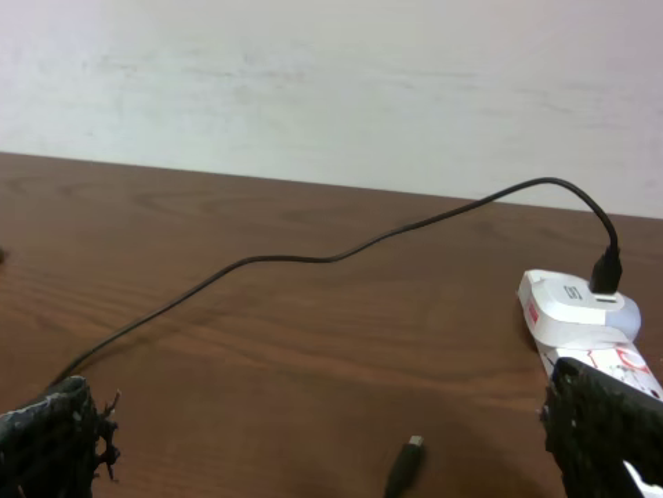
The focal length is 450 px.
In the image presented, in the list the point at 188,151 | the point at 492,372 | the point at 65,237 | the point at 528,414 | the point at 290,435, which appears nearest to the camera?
the point at 290,435

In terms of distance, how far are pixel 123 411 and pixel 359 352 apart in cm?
17.1

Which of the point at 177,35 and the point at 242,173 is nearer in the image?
the point at 177,35

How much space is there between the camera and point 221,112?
59.4 cm

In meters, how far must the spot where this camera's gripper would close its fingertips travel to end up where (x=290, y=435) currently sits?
0.203

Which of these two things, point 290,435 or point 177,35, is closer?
point 290,435

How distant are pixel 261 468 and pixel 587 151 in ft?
1.688

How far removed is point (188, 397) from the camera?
0.299 meters

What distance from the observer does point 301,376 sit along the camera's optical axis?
0.322 metres

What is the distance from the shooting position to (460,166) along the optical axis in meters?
0.581

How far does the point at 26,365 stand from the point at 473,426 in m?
0.316

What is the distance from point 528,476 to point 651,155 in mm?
451

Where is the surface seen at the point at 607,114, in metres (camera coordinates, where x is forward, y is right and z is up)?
(0.525, 0.315, 0.155)

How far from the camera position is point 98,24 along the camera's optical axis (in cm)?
55.9

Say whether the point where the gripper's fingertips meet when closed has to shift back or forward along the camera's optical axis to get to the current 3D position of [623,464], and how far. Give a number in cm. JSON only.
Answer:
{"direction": "back", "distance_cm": 2.0}

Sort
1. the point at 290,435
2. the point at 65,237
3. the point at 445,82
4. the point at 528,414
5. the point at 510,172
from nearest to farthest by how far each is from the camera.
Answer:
1. the point at 290,435
2. the point at 528,414
3. the point at 65,237
4. the point at 445,82
5. the point at 510,172

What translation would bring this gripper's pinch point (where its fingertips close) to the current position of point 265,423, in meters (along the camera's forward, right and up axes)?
(0.191, -0.037, -0.078)

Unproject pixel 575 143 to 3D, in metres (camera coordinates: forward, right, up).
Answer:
(0.546, 0.290, 0.126)

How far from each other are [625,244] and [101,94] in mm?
690

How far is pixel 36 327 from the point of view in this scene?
0.350 meters

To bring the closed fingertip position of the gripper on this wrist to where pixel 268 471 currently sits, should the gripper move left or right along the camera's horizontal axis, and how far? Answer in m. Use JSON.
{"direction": "left", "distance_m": 0.032}

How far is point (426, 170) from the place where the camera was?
0.591 metres

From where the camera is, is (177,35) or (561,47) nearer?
(561,47)

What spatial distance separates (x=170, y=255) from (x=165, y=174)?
0.224 metres

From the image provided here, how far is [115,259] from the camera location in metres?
0.441

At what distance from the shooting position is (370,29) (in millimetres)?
516

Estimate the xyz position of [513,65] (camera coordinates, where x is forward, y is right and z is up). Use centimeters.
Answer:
(51.3, 20.5, 20.7)
